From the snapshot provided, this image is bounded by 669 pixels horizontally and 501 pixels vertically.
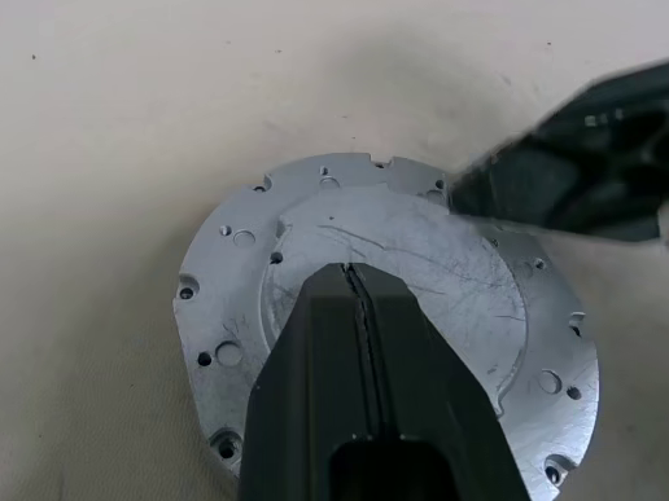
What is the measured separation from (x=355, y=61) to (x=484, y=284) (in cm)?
11.8

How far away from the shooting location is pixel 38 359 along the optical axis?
114 mm

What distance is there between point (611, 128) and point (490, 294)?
0.042 metres

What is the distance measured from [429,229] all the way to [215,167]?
70mm

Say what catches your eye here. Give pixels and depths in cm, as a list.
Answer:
- flanged motor housing (221,320): 10.0 cm

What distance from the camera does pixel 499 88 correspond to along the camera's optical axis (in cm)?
20.0

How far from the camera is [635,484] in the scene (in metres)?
0.117

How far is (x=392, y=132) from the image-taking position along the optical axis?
17.9 cm

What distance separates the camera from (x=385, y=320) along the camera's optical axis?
0.232ft

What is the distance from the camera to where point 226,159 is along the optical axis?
0.157 meters

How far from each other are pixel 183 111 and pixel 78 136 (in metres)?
0.034

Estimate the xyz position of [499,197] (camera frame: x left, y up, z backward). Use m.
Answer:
(-0.039, 0.013, -0.124)

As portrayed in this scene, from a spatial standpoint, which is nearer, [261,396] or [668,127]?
[261,396]

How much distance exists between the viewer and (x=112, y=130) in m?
0.155

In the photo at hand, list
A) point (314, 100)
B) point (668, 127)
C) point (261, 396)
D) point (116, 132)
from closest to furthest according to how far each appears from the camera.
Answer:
point (261, 396)
point (668, 127)
point (116, 132)
point (314, 100)

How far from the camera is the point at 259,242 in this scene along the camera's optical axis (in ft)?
0.371

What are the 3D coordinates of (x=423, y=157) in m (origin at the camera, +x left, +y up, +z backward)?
(-0.030, 0.032, -0.174)

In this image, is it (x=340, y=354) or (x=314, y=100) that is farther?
(x=314, y=100)
